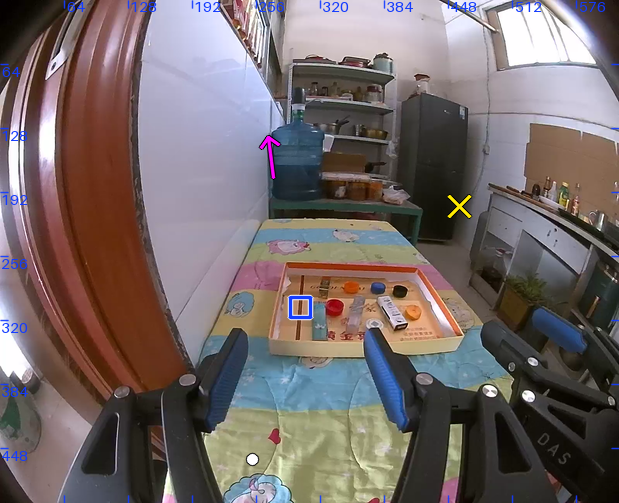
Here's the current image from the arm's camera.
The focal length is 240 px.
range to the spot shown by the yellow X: 2108 mm
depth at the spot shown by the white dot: 183 mm
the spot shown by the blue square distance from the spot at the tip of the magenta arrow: 911 mm
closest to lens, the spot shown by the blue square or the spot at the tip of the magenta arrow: the spot shown by the blue square
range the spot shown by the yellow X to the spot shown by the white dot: 2723 mm
